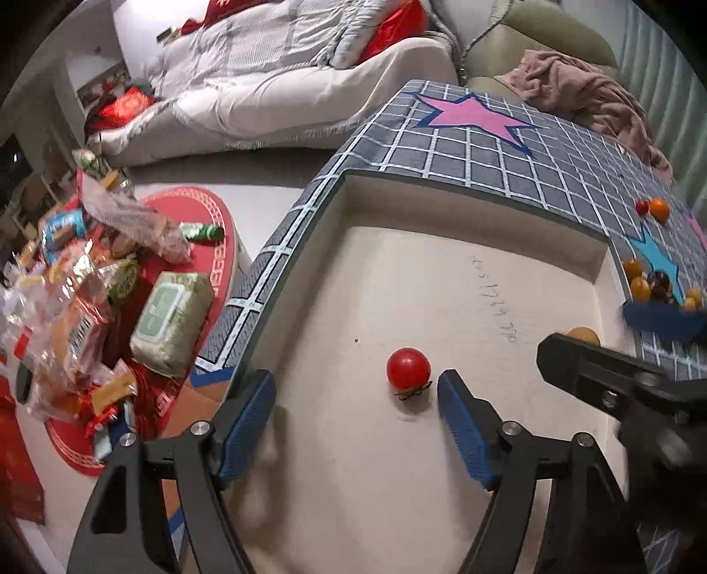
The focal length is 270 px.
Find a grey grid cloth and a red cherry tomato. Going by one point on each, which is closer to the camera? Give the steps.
Grey grid cloth: pixel (486, 150), depth: about 24.4 cm
Red cherry tomato: pixel (408, 368), depth: about 11.4 cm
Comparison: 11.4 < 24.4
Closer: red cherry tomato
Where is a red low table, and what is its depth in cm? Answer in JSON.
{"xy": [195, 265], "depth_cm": 43.6}
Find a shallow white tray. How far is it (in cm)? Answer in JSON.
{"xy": [442, 283], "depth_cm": 15.5}
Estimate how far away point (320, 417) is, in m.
0.121
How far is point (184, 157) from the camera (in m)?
1.420
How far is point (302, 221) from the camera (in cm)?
18.2
